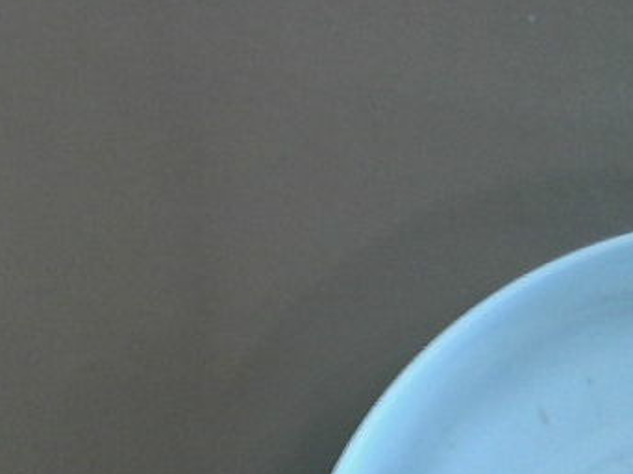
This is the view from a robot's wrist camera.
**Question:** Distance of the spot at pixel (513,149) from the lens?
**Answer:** 0.177 m

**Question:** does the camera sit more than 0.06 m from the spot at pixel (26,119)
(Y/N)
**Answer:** Y

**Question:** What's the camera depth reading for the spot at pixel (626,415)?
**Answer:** 0.166 m

